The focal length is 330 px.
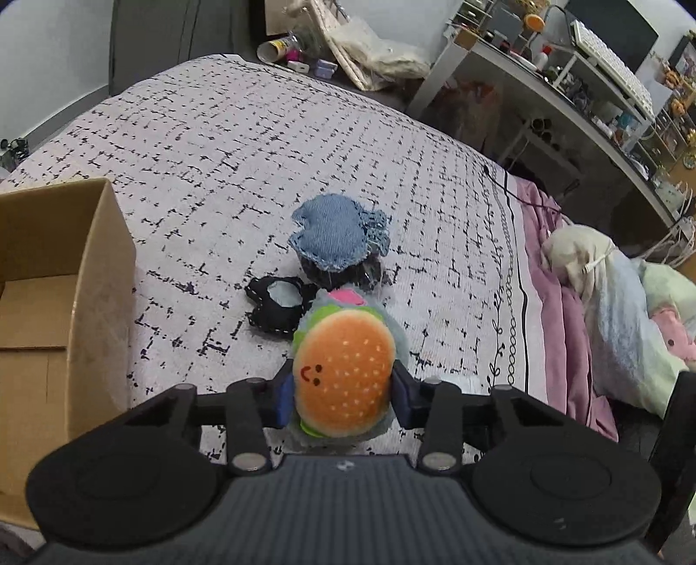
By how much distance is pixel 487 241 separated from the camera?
401mm

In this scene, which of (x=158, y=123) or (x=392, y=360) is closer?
(x=392, y=360)

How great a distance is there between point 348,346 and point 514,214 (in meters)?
0.503

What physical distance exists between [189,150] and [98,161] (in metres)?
0.120

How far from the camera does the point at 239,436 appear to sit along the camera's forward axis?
69 mm

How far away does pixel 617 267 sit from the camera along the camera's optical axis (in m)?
0.358

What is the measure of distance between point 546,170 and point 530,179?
7.8cm

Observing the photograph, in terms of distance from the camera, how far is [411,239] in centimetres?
33.9

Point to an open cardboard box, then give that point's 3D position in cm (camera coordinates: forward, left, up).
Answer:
(74, 304), at (11.1, 12.5, -0.6)

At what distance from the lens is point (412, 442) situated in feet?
0.718

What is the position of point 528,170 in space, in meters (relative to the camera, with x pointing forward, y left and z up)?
(0.957, -0.648, 0.427)

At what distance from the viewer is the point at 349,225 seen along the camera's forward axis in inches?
8.32

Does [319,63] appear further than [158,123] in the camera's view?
Yes

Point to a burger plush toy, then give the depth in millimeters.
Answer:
(346, 374), 123 millimeters

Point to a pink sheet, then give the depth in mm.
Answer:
(561, 304), 361 mm

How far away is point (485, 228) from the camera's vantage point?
0.420 meters

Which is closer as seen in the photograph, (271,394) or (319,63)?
(271,394)

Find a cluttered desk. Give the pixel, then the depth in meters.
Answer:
(566,100), 0.503 meters

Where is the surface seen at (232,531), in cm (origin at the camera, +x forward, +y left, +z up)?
(4.0, 1.9, -4.0)

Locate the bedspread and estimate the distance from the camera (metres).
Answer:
(218, 144), 0.347 metres

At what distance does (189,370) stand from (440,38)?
109.0 centimetres

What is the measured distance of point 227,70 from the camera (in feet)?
1.591
